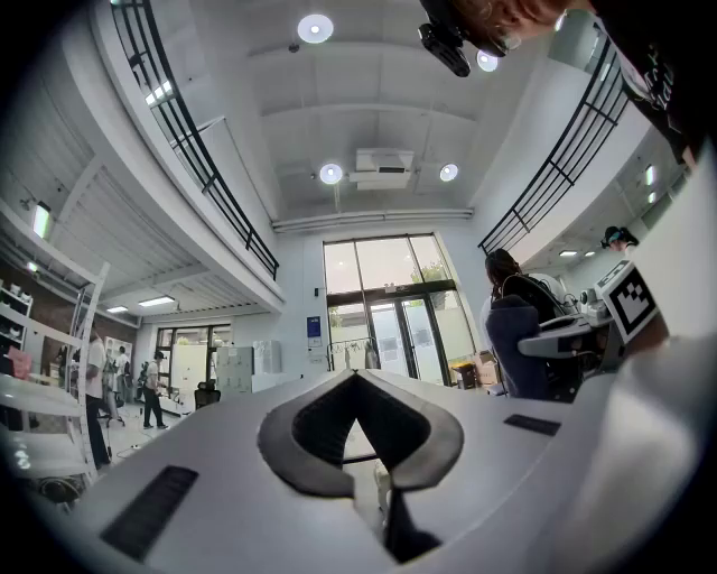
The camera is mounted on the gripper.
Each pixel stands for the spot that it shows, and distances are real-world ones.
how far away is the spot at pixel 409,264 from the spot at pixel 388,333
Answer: About 1.95 meters
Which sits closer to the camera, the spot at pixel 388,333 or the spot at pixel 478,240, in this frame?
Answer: The spot at pixel 388,333
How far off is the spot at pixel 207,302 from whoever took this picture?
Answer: About 3.13 meters
